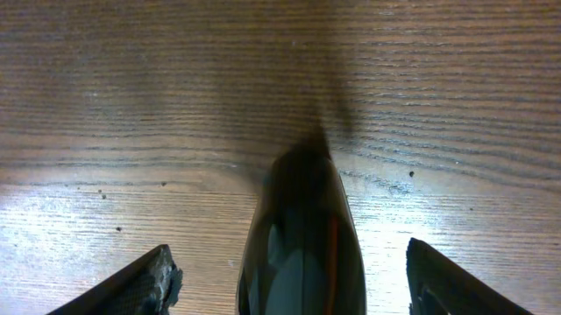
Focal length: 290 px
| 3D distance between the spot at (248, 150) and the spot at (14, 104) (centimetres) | 11 |
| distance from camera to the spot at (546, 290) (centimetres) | 14 |
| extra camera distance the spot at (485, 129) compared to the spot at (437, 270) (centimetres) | 5 |
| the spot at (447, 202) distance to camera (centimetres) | 13 |
